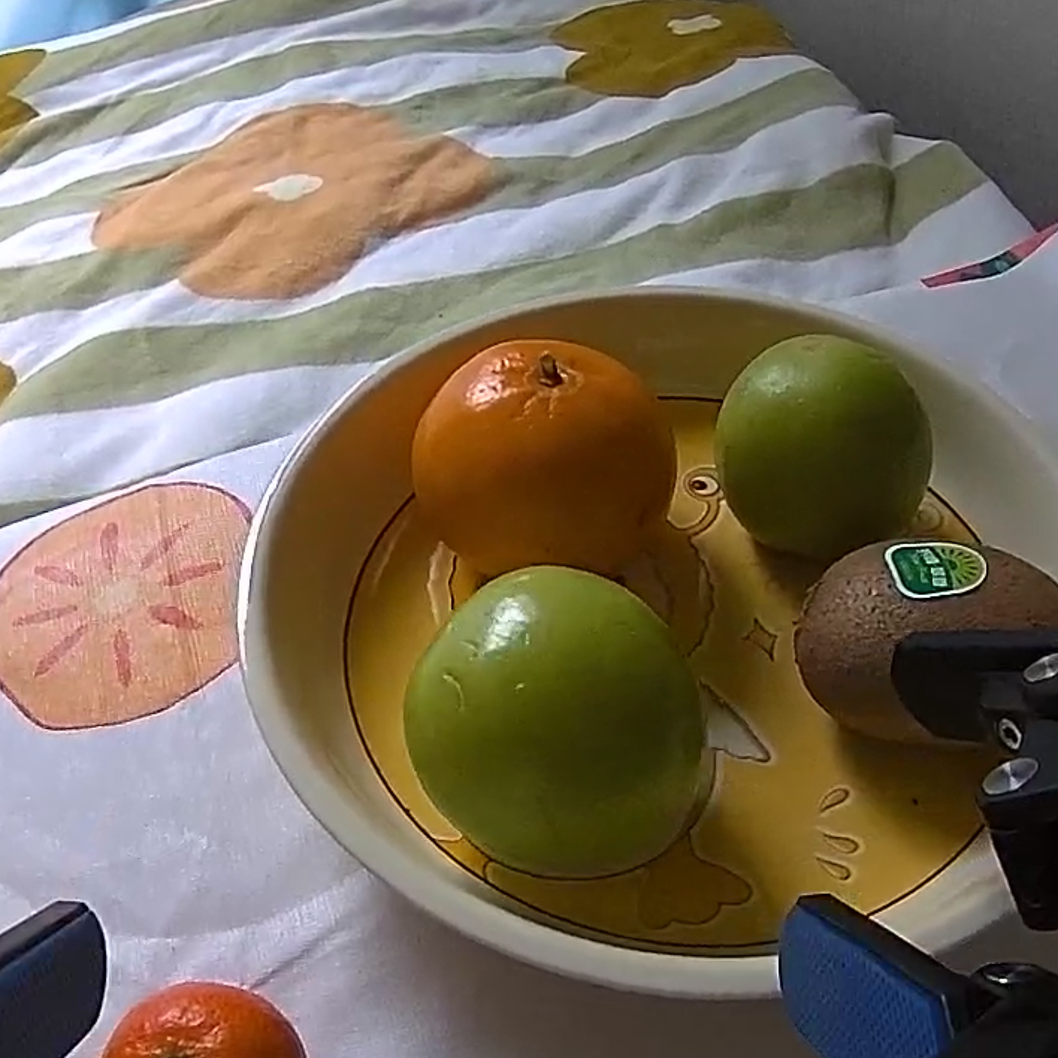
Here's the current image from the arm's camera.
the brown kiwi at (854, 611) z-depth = 213mm
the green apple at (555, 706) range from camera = 191mm
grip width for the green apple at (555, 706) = 52mm
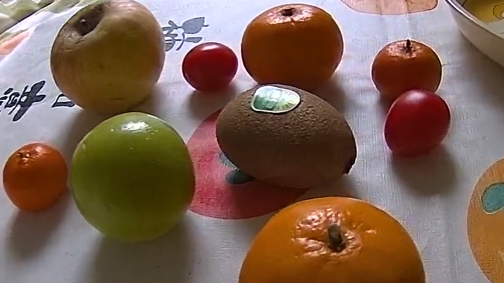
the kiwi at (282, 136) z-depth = 191mm
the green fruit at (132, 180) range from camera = 170mm
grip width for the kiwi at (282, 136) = 44mm
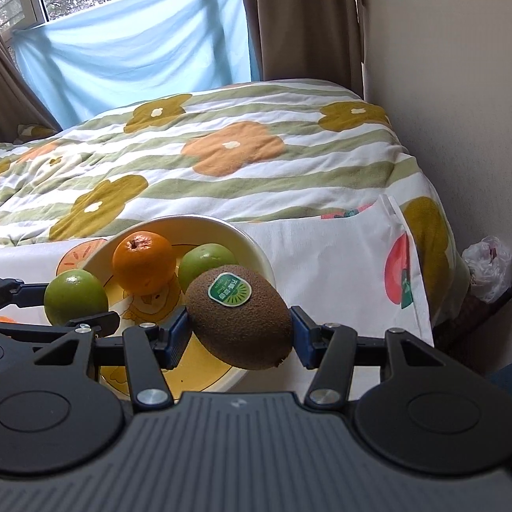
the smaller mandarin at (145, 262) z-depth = 244mm
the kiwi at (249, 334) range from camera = 116mm
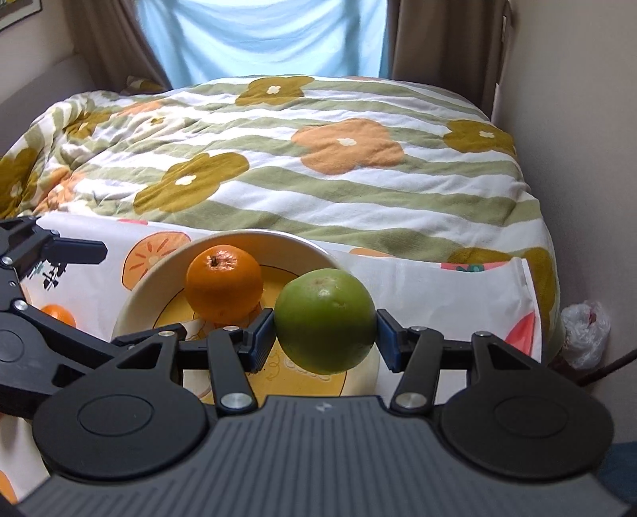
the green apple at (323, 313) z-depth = 115mm
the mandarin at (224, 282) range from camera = 195mm
